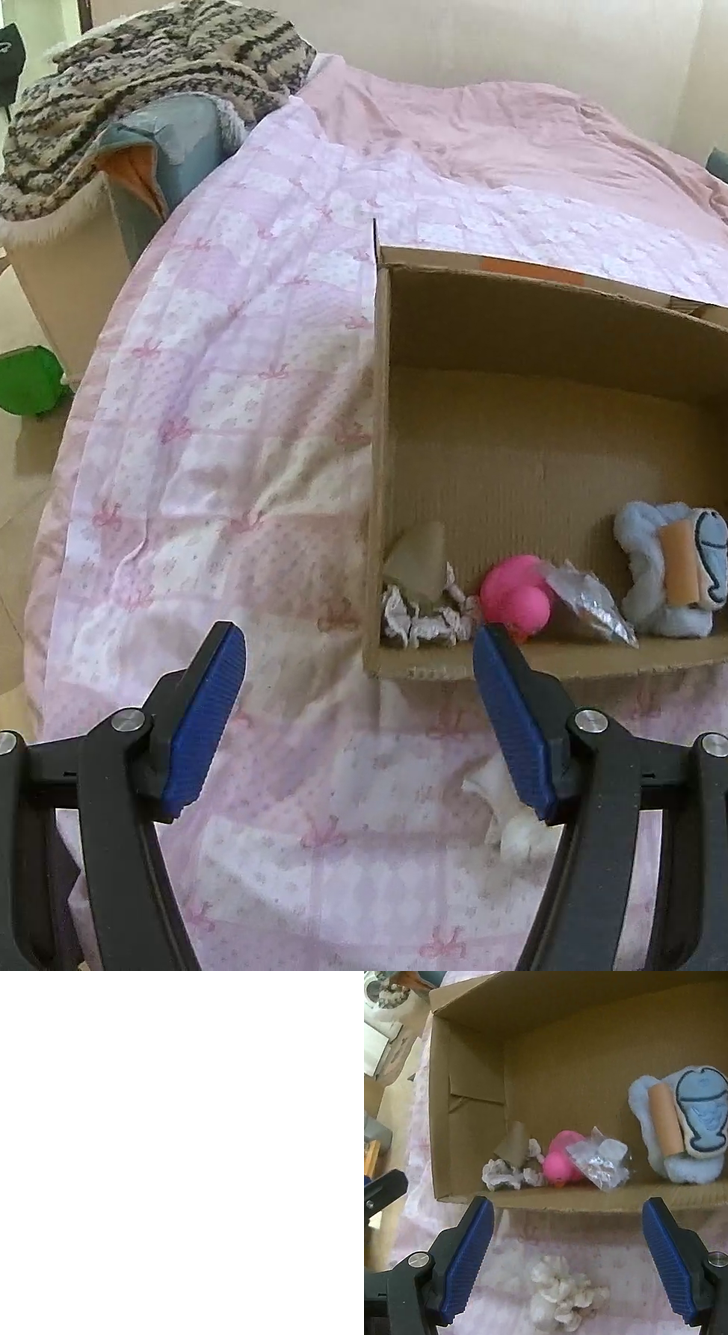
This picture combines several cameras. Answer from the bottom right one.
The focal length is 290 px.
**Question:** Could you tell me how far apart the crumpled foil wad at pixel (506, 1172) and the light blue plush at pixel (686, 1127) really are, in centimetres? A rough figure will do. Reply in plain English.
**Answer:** Just about 18 cm.

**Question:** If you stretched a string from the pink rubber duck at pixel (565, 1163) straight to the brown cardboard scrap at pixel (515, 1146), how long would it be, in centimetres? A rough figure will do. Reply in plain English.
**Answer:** About 7 cm apart.

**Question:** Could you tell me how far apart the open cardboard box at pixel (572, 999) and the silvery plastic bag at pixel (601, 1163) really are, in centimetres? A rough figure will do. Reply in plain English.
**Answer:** approx 16 cm

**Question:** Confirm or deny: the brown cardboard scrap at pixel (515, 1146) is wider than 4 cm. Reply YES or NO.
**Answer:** NO.

